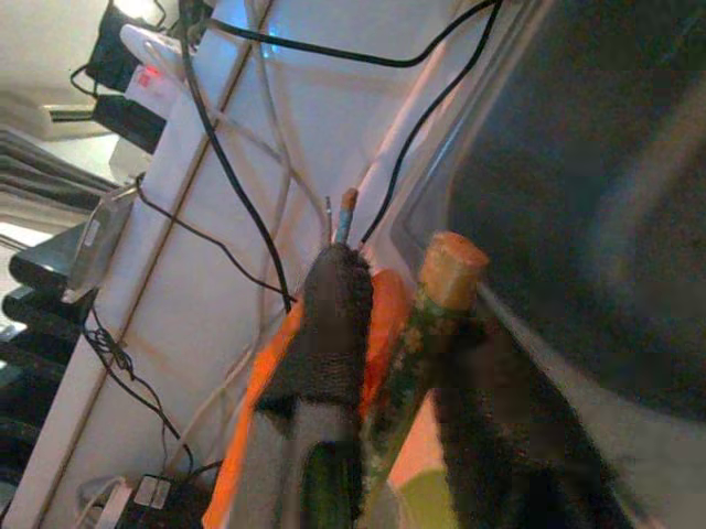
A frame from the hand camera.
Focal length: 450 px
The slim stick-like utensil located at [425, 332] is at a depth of 83 millimetres.
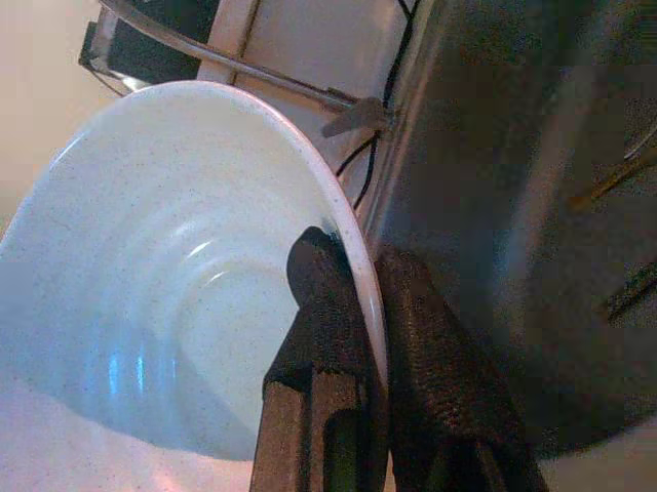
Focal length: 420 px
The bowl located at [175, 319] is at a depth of 165 millimetres.
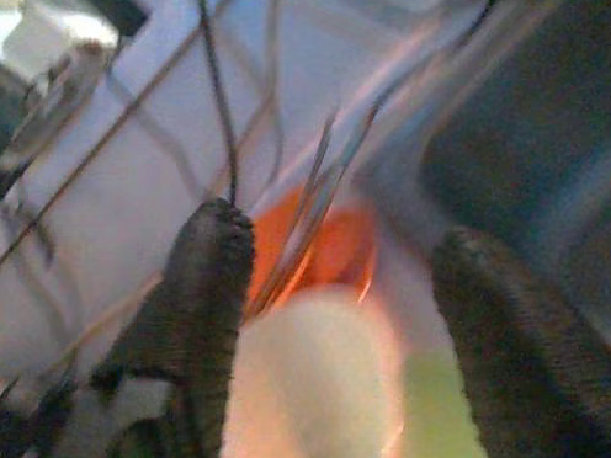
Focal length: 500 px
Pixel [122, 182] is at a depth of 523 millimetres.
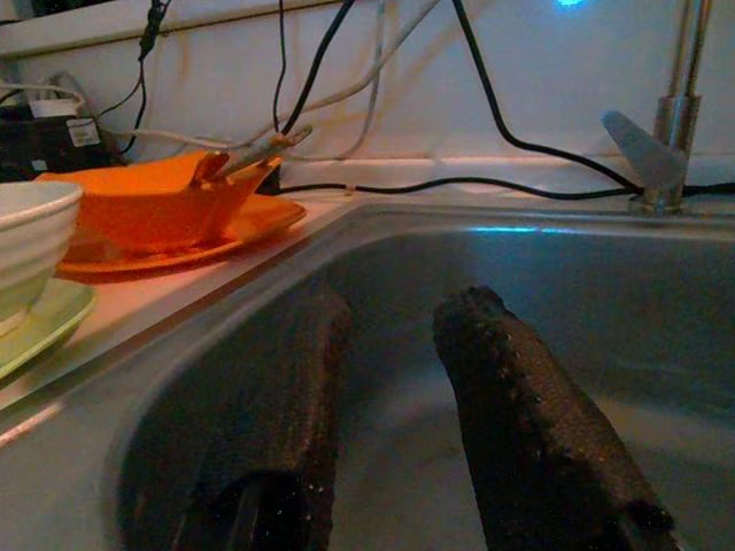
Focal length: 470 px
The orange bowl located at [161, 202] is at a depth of 318 millimetres.
